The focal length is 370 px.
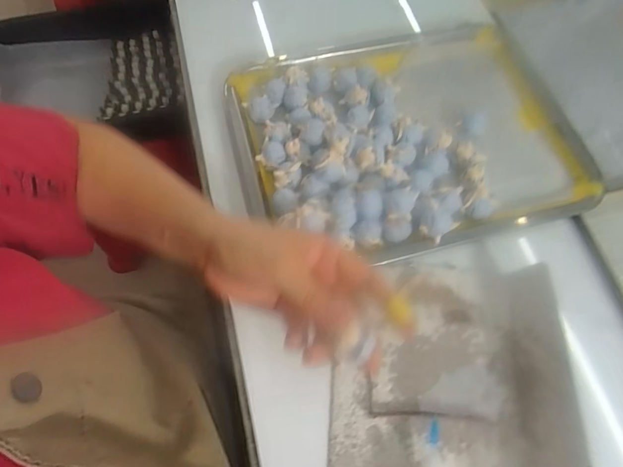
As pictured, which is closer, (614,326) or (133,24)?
(614,326)

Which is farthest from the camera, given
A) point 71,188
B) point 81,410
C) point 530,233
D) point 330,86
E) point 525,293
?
point 330,86

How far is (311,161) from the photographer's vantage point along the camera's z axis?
0.373m

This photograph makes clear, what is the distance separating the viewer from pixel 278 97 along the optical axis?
1.314 ft

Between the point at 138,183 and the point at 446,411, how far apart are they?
0.307 m

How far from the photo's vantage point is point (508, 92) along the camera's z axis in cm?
42.6

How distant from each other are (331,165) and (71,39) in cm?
83.9

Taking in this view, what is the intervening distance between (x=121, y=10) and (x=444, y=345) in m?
0.978

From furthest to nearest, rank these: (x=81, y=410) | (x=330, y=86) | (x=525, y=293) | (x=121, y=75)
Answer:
(x=121, y=75)
(x=330, y=86)
(x=525, y=293)
(x=81, y=410)

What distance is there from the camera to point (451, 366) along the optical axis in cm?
31.7

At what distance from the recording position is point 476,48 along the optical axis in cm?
44.1

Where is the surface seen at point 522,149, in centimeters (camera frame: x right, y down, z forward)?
(22.8, -9.1, 40.3)

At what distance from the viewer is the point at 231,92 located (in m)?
0.402

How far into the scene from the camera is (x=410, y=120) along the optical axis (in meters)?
0.396

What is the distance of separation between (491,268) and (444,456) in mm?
168

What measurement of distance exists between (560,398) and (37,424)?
0.334 metres

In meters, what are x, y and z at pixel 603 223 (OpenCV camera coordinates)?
(0.291, -0.010, 0.371)

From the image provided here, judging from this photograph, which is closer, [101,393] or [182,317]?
[101,393]

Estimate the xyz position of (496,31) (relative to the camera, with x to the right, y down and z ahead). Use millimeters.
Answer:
(222, -243, 448)

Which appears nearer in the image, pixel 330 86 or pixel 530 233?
pixel 530 233

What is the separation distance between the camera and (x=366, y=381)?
0.309m

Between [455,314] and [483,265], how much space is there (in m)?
0.059

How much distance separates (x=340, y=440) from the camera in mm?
294
